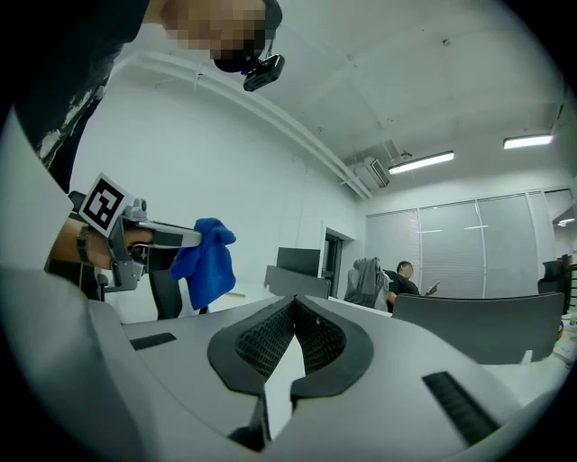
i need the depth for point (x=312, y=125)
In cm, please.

It's 212.2cm away.

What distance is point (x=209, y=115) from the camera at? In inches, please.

The depth is 49.9in.

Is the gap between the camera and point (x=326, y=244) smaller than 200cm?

nope

